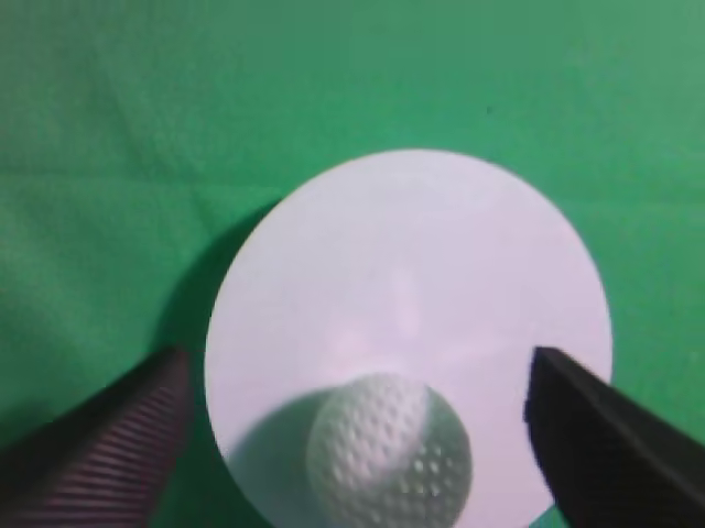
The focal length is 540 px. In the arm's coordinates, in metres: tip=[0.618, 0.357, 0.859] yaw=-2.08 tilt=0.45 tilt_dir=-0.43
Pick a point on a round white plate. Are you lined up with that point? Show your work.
Round white plate: pixel (419, 276)
Where the gripper would land: (366, 360)
Error right in the image: about 0.016 m
Error up in the image: about 0.026 m
Image right, in the arm's axes = (cos(yaw), sin(yaw)) = (cos(-2.08), sin(-2.08)) = (-0.487, -0.873)
Image up, in the arm's axes = (-sin(yaw), cos(yaw)) = (0.873, -0.487)
Move = error right * image right + error up * image up = 0.016 * (-0.487, -0.873) + 0.026 * (0.873, -0.487) = (0.015, -0.027) m
Target = tip + move = (0.618, 0.357) + (0.015, -0.027) = (0.633, 0.330) m
Length of the move = sqrt(0.015^2 + (-0.027)^2) = 0.031 m
Lined up (within 0.02 m)? 0.031 >= 0.02, so no
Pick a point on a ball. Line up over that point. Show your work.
Ball: pixel (389, 453)
Where the gripper would land: (366, 360)
Error right in the image: about 0.006 m
Error up in the image: about -0.015 m
Image right, in the arm's axes = (cos(yaw), sin(yaw)) = (cos(-2.08), sin(-2.08)) = (-0.487, -0.873)
Image up, in the arm's axes = (-sin(yaw), cos(yaw)) = (0.873, -0.487)
Move = error right * image right + error up * image up = 0.006 * (-0.487, -0.873) + (-0.015) * (0.873, -0.487) = (-0.016, 0.002) m
Target = tip + move = (0.618, 0.357) + (-0.016, 0.002) = (0.602, 0.359) m
Length of the move = sqrt((-0.016)^2 + 0.002^2) = 0.016 m
Lined up before the move (within 0.02 m)? 0.016 < 0.02, so yes
